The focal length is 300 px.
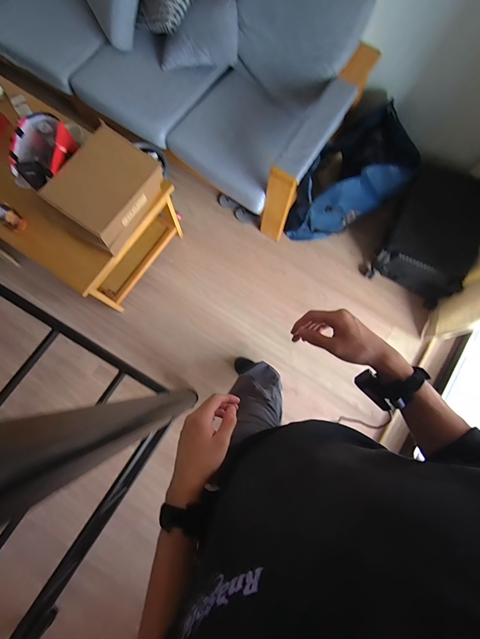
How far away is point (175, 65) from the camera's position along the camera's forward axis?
152.4 centimetres

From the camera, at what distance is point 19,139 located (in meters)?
1.07

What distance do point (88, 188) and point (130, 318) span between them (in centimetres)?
75.4

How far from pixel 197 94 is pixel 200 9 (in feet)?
1.04

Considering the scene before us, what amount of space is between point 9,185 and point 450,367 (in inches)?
89.77

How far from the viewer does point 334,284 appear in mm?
1692

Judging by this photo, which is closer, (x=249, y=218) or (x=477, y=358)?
(x=477, y=358)

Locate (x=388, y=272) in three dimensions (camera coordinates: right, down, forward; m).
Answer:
(0.758, -0.241, 1.531)

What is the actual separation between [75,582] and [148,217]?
5.613ft

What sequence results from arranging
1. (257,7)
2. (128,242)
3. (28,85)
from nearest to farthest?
1. (128,242)
2. (257,7)
3. (28,85)

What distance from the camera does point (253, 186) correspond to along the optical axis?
1.40 meters

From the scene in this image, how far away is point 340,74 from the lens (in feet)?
4.26

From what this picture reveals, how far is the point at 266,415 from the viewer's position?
0.90 metres

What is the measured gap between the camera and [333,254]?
1.71 metres

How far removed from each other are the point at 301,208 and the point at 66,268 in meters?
1.17

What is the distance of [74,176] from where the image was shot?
996 mm

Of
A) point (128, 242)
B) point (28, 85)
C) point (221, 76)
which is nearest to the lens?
point (128, 242)

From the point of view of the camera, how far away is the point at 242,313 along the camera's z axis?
166.6 cm

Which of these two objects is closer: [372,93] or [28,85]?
[372,93]

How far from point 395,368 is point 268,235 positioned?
55.67 inches

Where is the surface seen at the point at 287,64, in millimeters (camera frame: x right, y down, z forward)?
(213, -1142, 1342)

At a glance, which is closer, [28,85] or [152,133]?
[152,133]

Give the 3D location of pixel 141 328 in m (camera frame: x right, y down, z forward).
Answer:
(-0.538, 0.051, 1.641)
